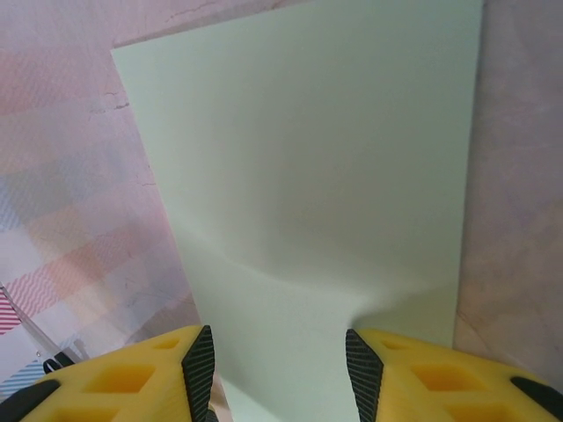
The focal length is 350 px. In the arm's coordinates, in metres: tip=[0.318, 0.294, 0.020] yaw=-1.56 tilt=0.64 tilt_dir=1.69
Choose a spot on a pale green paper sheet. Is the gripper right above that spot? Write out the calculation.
Pale green paper sheet: pixel (303, 127)
Where the gripper would land: (305, 316)
Error right in the image: about -0.001 m
Error up in the image: about 0.055 m
Image right, in the arm's axes = (cos(yaw), sin(yaw)) = (cos(-1.56), sin(-1.56)) = (0.011, -1.000)
Image up, in the arm's axes = (-sin(yaw), cos(yaw)) = (1.000, 0.011)
Move = error right * image right + error up * image up = -0.001 * (0.011, -1.000) + 0.055 * (1.000, 0.011) = (0.055, 0.002) m
Target = tip + move = (0.318, 0.294) + (0.055, 0.002) = (0.373, 0.296) m
Distance to move = sqrt(0.055^2 + 0.002^2) = 0.055 m
Lined up (within 0.02 m)? 0.055 >= 0.02, so no
